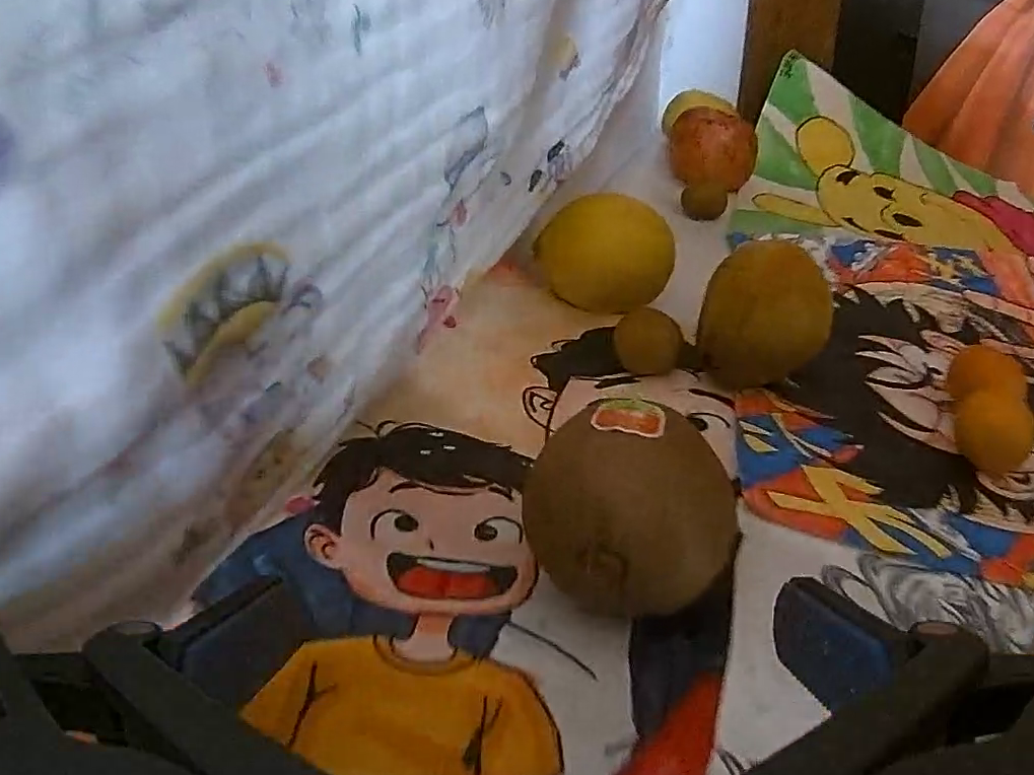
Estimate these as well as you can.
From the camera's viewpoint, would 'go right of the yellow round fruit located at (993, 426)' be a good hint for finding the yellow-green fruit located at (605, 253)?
no
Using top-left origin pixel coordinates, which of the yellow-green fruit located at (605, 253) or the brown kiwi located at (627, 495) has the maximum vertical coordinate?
the brown kiwi
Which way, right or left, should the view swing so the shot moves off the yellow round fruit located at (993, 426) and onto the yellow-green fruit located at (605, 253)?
left
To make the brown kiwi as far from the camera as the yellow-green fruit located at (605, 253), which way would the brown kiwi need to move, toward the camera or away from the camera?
away from the camera
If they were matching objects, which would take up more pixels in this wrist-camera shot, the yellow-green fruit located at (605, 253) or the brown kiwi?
the brown kiwi
